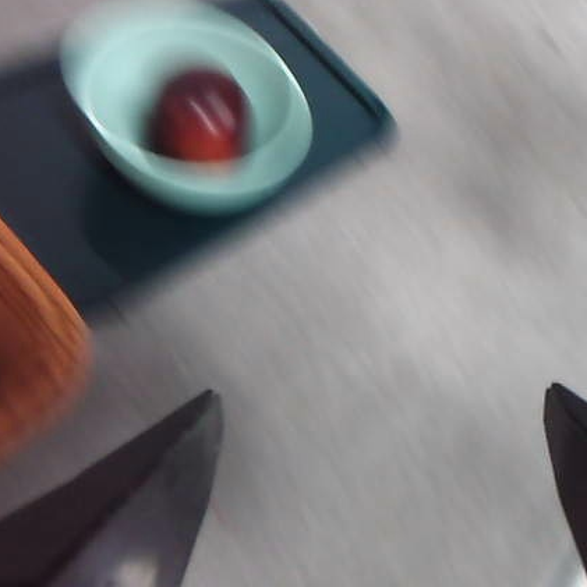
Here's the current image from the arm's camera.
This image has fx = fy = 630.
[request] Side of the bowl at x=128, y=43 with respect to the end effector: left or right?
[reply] left
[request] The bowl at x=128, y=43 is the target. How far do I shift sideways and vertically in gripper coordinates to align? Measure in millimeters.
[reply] 151 to the left / 55 up
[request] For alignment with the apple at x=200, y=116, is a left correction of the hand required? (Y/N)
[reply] Y
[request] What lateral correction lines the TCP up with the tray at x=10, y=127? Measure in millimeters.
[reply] 213 to the left
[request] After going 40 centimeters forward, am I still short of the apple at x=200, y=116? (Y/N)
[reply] N
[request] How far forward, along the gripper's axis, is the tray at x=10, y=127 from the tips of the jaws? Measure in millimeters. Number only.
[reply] 257
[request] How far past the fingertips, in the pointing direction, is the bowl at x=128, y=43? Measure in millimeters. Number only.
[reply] 286
